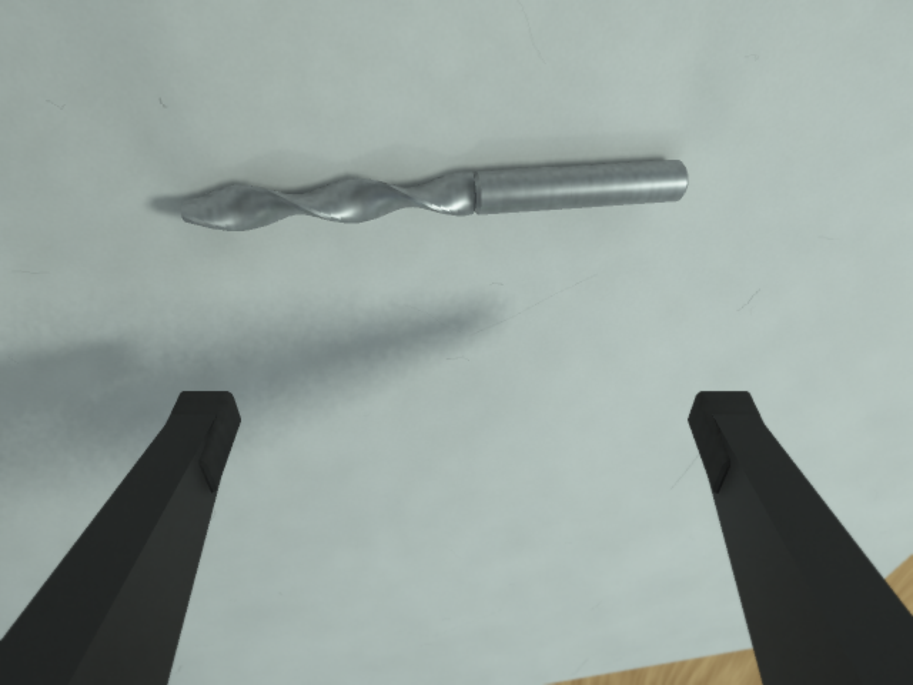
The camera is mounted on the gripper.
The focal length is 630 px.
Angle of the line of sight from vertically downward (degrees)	45 deg
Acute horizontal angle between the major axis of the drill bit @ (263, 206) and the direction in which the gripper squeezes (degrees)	3 deg
